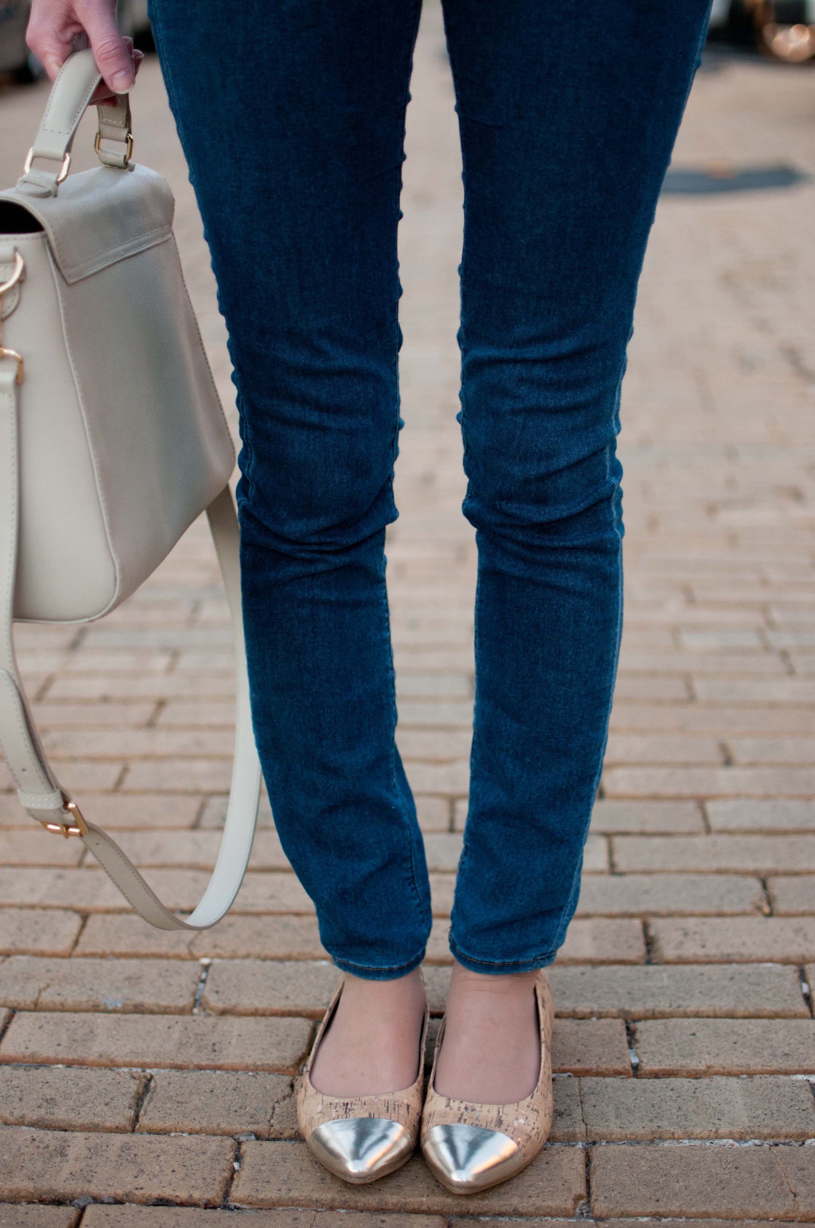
How far away does the handbag top handle at (68, 123) sit from the point where this was shot?
[A] 0.55 meters
[B] 0.82 meters
[C] 1.21 meters
[D] 1.80 meters
[C] 1.21 meters
How far off is the cork ballet flat at (490, 1126) from whoever took this picture?
[A] 3.10 meters
[B] 1.34 meters
[C] 0.88 meters
[D] 2.04 meters
[B] 1.34 meters
From the camera, how far is the point at (257, 917)?
[A] 0.49 meters
[B] 1.69 meters
[C] 0.74 meters
[D] 1.12 meters
[B] 1.69 meters
Please report the distance between the lens and the point at (502, 564).
[A] 2.71 meters
[B] 1.89 meters
[C] 1.32 meters
[C] 1.32 meters
